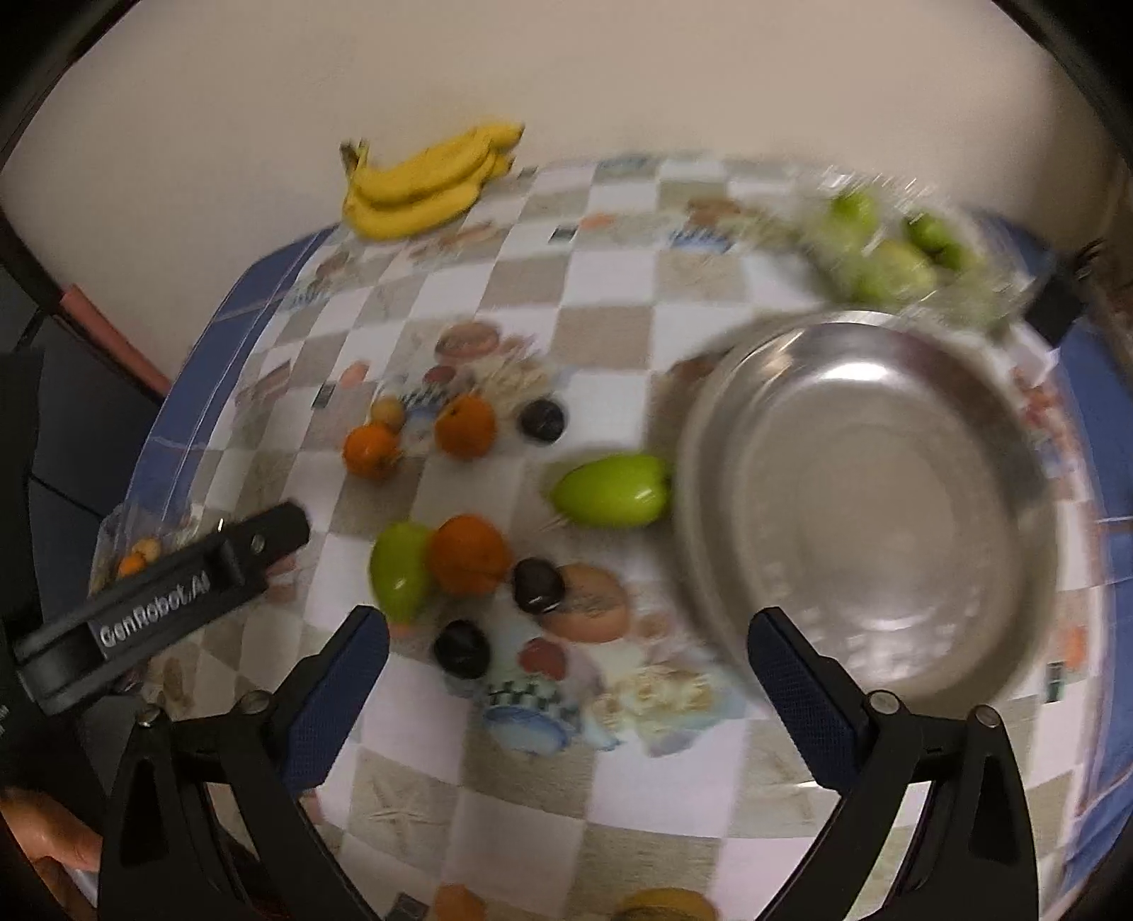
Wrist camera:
Q: The green mango seen at column 619, row 490 less wide than 20 mm?
A: no
Q: How far from the green mango seen at column 619, row 490 is the steel plate seen at column 859, row 484? Use millimeters.
A: 134
Q: Can u tell how long the green mango seen at column 619, row 490 is
Use millimeters.
A: 56
